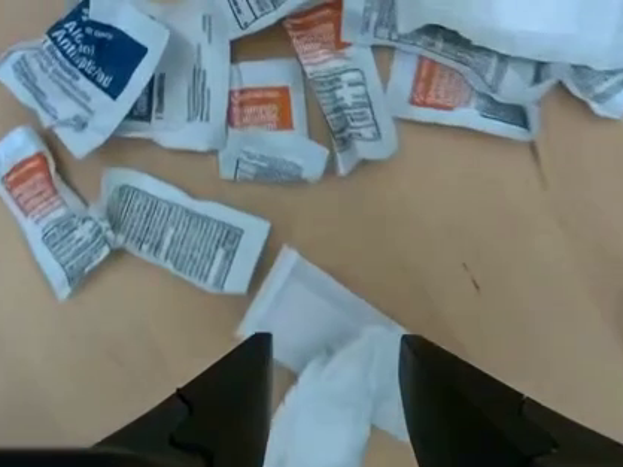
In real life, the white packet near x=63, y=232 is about 0.05 meters long.
